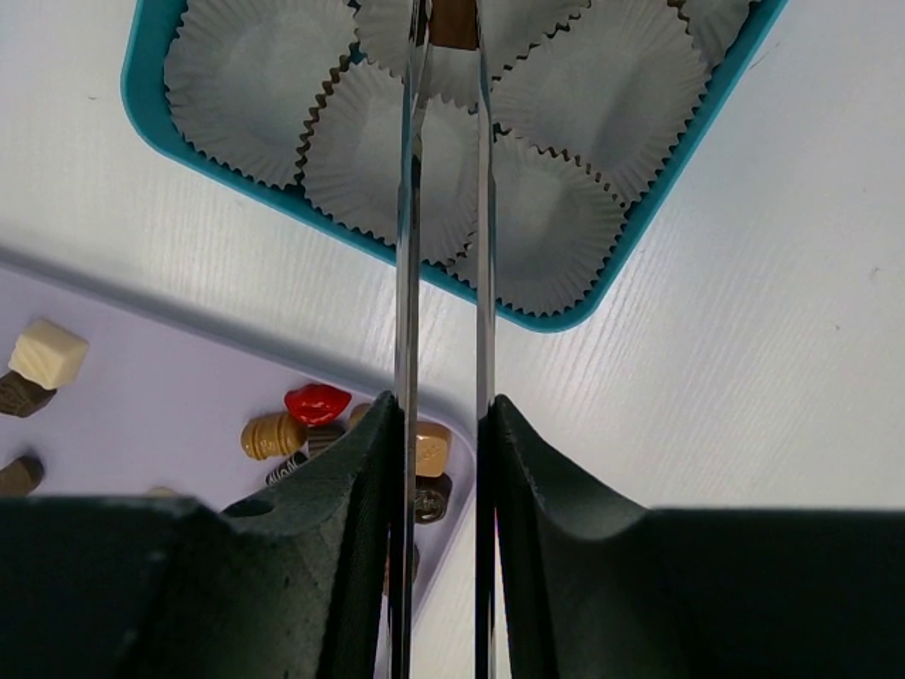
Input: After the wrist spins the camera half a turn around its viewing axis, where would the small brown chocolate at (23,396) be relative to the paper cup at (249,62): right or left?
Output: Right
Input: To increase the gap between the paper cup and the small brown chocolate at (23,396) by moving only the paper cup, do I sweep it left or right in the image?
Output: Right
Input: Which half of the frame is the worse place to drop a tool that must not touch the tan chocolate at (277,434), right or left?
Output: Left
